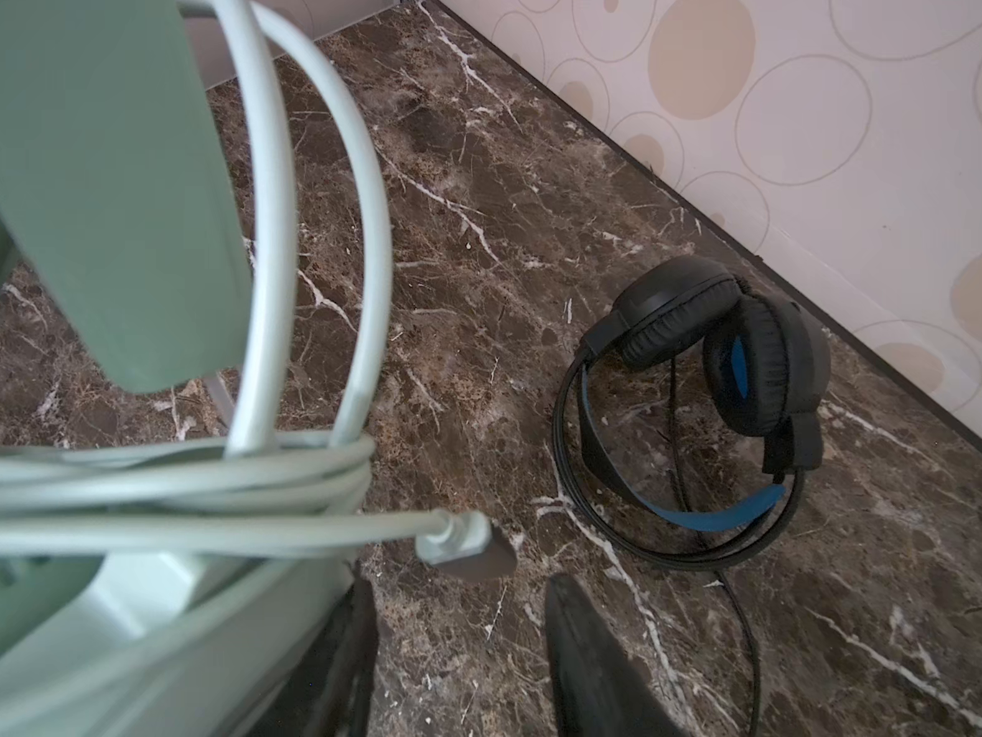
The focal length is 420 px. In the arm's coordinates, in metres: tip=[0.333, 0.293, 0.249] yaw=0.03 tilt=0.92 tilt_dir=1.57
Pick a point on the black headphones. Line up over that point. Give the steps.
Black headphones: pixel (689, 302)
Going straight down, the gripper lands at: (445, 584)
Gap right in the image ≈ 0.171 m
Gap up in the image ≈ 0.169 m
Image right, in the arm's axes = (cos(yaw), sin(yaw)) = (cos(0.03), sin(0.03)) = (1.000, 0.030)
Image up, in the arm's axes = (-sin(yaw), cos(yaw)) = (-0.030, 1.000)
Move = gap right × image right + gap up × image up = 0.171 × (1.000, 0.030) + 0.169 × (-0.030, 1.000) = (0.166, 0.174) m
Target = tip + move = (0.333, 0.293) + (0.166, 0.174) = (0.499, 0.467) m
Distance to move = √(0.166² + 0.174²) = 0.240 m
Lined up before moving (within 0.02 m)? 0.240 ≥ 0.02, so no
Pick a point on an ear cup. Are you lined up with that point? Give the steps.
Ear cup: pixel (747, 372)
Going straight down, the gripper lands at: (445, 584)
Gap right in the image ≈ 0.219 m
Gap up in the image ≈ 0.129 m
Image right, in the arm's axes = (cos(yaw), sin(yaw)) = (cos(0.03), sin(0.03)) = (1.000, 0.030)
Image up, in the arm's axes = (-sin(yaw), cos(yaw)) = (-0.030, 1.000)
Move = gap right × image right + gap up × image up = 0.219 × (1.000, 0.030) + 0.129 × (-0.030, 1.000) = (0.215, 0.136) m
Target = tip + move = (0.333, 0.293) + (0.215, 0.136) = (0.548, 0.429) m
Distance to move = √(0.215² + 0.136²) = 0.254 m
Lined up (within 0.02 m)? 0.254 ≥ 0.02, so no
